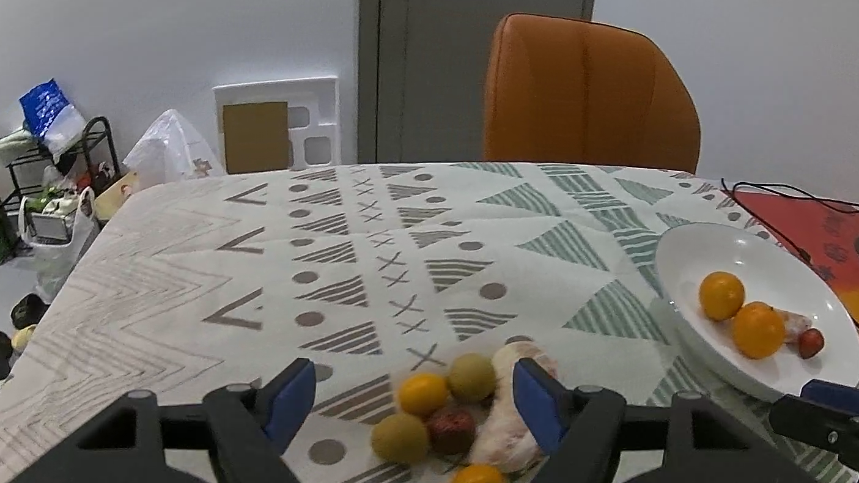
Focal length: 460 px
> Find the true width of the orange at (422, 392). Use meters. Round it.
Approximately 0.03 m.
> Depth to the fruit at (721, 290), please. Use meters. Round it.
Somewhere near 0.28 m.
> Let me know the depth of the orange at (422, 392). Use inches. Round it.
The orange at (422, 392) sits about 9 in away.
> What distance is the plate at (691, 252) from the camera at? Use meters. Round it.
0.33 m.
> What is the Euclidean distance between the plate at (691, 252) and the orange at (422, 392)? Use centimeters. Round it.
~26 cm
